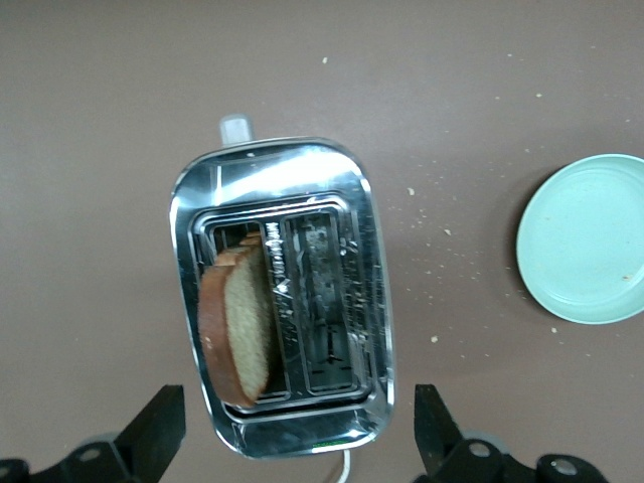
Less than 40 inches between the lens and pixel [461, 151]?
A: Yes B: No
A
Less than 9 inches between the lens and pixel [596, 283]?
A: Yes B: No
B
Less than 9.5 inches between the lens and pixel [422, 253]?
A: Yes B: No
B
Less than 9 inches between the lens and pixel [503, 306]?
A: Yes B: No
B
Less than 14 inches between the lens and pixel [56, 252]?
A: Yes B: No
B
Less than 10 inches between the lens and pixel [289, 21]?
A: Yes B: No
B
